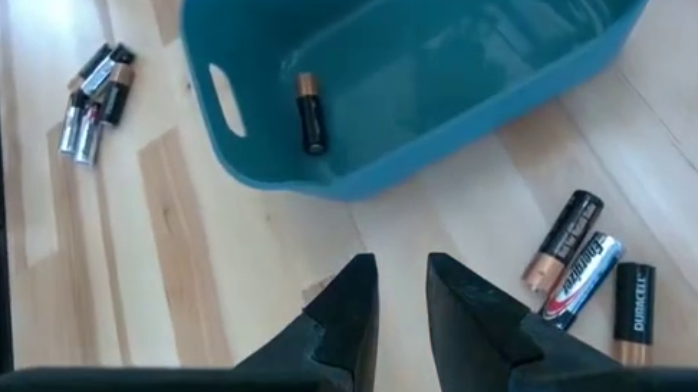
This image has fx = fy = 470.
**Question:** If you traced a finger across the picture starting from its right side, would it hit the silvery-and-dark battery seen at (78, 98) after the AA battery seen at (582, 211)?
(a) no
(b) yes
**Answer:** b

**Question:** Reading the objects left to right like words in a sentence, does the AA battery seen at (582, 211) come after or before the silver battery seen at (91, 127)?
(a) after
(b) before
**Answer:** a

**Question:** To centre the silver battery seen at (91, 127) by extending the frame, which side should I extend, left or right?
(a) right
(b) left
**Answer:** b

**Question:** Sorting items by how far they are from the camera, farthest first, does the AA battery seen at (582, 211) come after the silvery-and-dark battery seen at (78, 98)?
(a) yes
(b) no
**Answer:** a

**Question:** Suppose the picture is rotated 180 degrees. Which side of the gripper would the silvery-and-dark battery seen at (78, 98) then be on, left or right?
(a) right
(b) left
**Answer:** a

